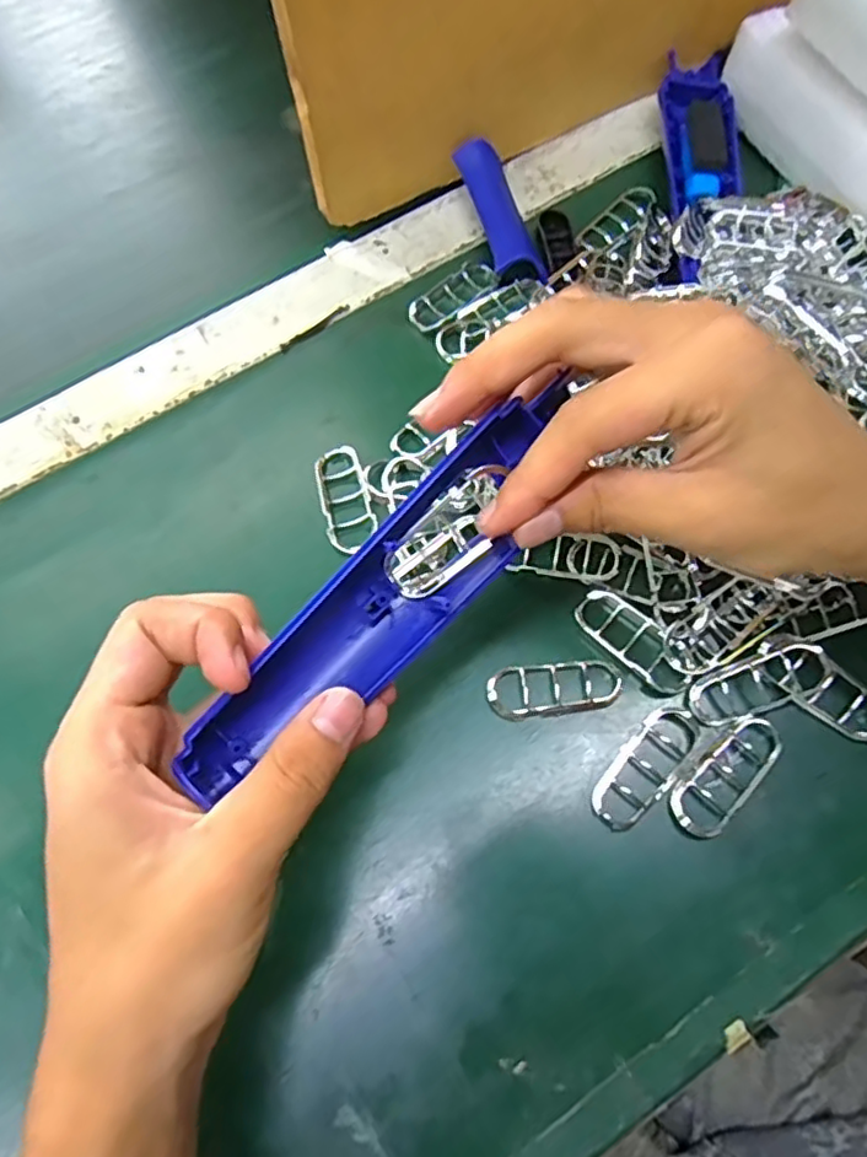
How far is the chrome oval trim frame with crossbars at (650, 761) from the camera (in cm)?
28.3
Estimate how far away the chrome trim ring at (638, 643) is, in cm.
29.8
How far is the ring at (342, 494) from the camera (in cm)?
33.0
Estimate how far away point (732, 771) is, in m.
0.276
